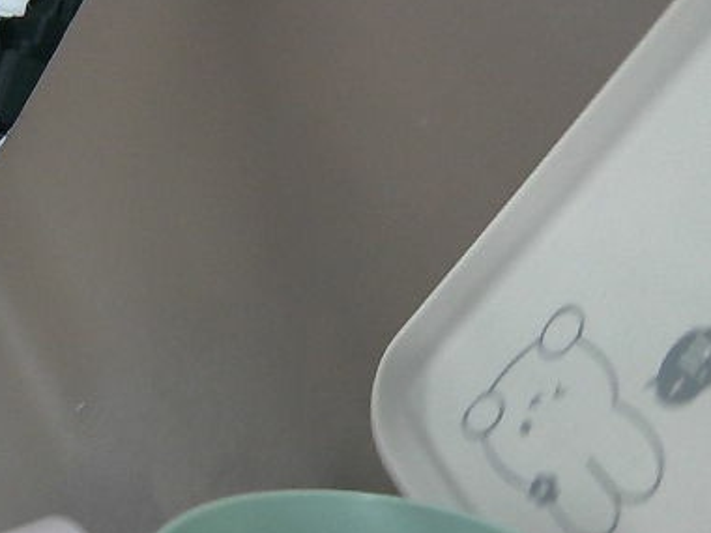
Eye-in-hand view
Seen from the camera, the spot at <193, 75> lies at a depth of 18.4 in.
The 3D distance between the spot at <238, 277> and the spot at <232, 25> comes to 5.4 in.
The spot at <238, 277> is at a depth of 16.6 in.
